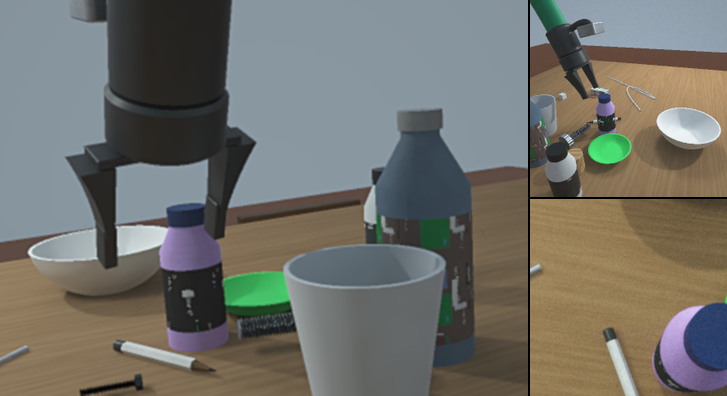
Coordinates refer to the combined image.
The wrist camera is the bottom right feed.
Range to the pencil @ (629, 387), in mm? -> about 222 mm
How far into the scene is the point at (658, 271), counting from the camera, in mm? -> about 259 mm
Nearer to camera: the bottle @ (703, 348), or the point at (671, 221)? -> the bottle @ (703, 348)
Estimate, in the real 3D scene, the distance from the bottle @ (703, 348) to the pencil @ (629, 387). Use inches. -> about 4.1 in
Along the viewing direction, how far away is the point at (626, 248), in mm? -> about 266 mm
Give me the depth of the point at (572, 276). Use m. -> about 0.258 m
